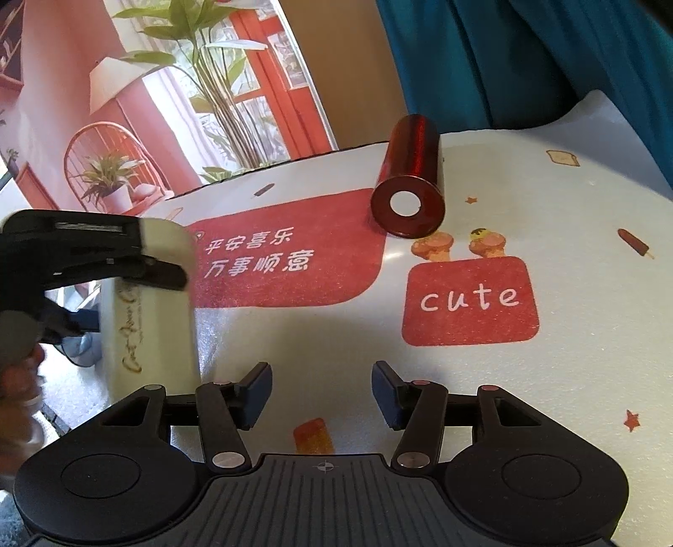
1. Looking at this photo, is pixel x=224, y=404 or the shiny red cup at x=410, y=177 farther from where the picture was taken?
The shiny red cup at x=410, y=177
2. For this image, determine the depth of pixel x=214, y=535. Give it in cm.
3.6 cm
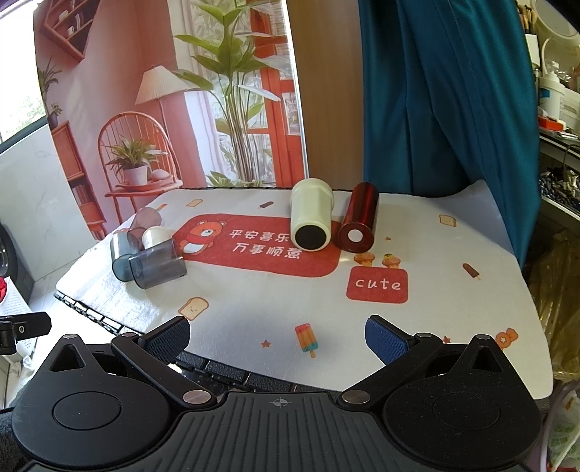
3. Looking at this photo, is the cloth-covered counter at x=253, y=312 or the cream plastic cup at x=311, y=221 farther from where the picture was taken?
The cream plastic cup
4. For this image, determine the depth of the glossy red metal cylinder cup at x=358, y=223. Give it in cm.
43.1 cm
